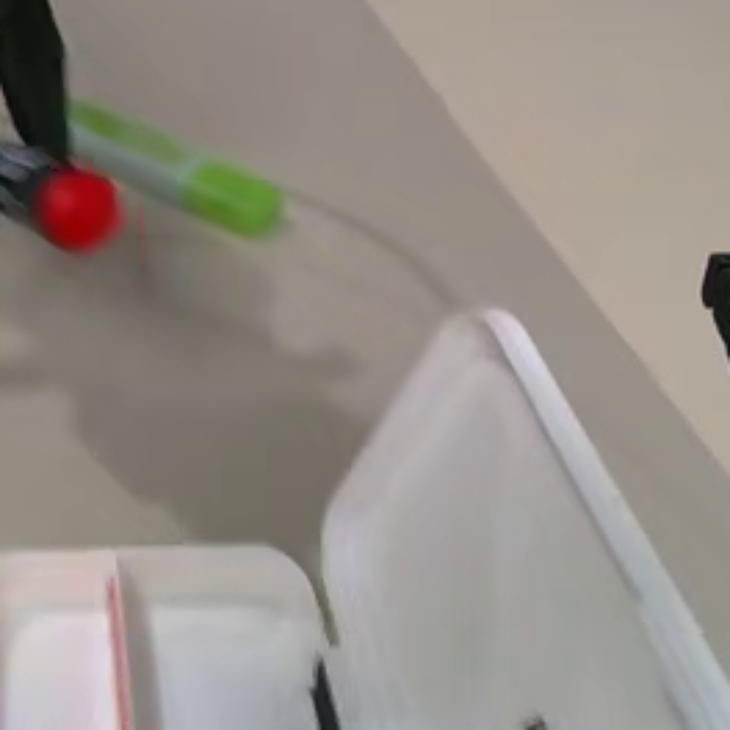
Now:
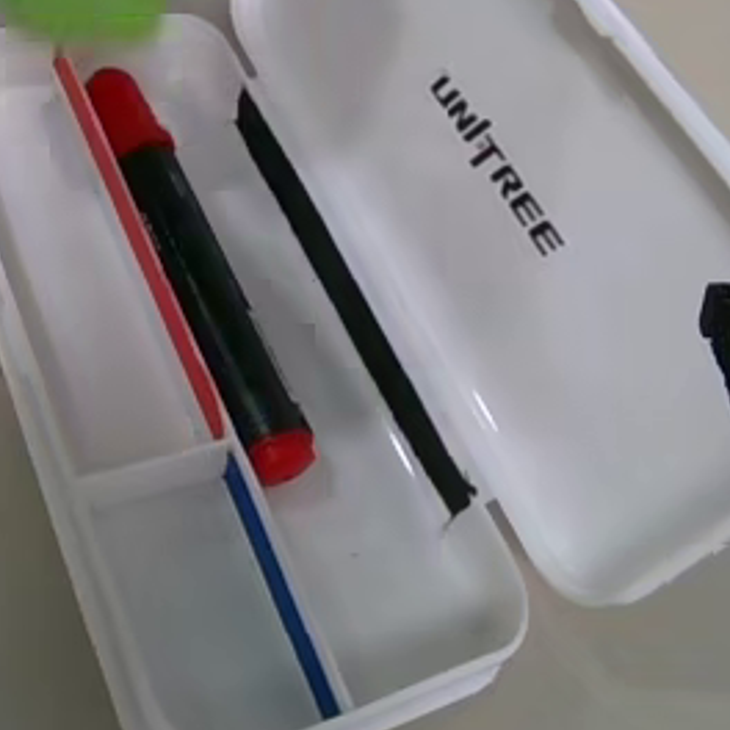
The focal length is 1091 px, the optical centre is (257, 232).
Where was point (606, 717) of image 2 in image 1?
out of view
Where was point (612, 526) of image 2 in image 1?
out of view
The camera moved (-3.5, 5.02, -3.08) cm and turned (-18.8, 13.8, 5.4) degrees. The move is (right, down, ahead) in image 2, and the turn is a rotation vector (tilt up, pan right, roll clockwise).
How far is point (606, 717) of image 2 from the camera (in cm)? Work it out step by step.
Match in image 1: out of view, so can't triangulate
Estimated depth: about 22.9 cm
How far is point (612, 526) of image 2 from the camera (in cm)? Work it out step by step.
Match in image 1: out of view, so can't triangulate
Estimated depth: about 25.0 cm
